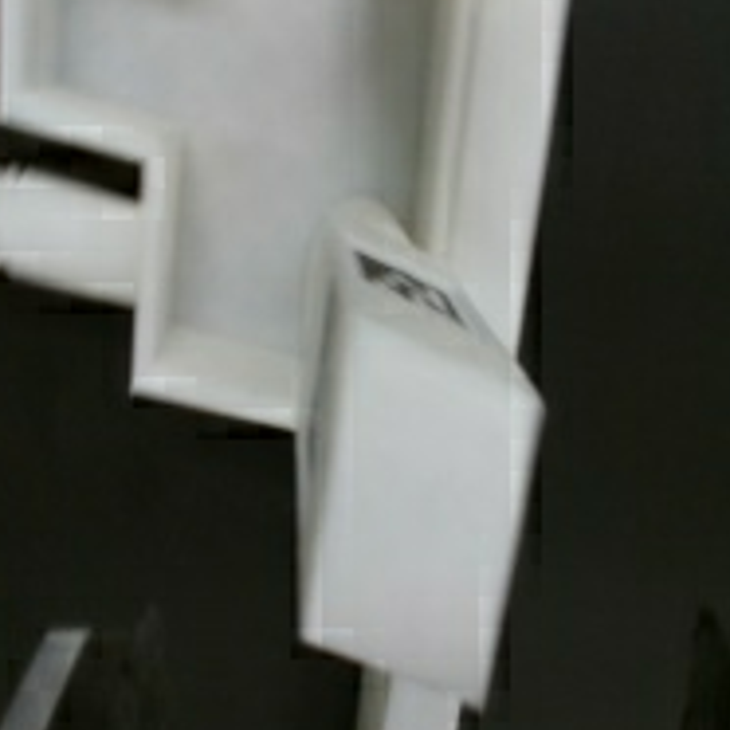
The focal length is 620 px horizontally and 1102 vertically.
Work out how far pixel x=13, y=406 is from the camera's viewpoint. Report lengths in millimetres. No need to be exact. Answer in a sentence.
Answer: Measured from the camera, pixel x=13, y=406 is 175 millimeters away.
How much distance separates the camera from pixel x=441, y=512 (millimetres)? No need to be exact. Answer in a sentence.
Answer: The distance between the camera and pixel x=441, y=512 comes out to 95 millimeters.
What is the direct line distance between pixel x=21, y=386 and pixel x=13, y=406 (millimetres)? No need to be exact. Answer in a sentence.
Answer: The estimated distance from pixel x=13, y=406 to pixel x=21, y=386 is 4 millimeters.
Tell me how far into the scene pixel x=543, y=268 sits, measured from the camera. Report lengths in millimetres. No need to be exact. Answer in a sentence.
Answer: The distance between the lens and pixel x=543, y=268 is 184 millimeters.
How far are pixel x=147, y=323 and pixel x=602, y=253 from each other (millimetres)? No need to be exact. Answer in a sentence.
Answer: Measured in 3D, the distance from pixel x=147, y=323 to pixel x=602, y=253 is 129 millimeters.
